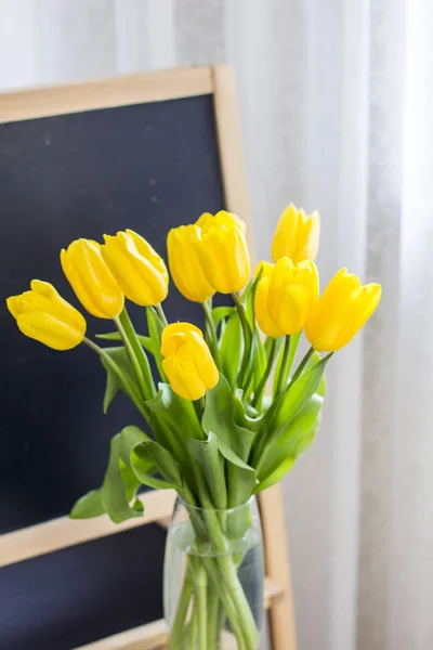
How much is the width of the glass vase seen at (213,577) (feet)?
0.3 feet.
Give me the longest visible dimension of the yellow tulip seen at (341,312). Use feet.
0.2 feet.
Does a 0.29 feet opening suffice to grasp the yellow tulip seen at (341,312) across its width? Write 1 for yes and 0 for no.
1
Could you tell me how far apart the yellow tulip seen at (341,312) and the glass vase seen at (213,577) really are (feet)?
0.9 feet.
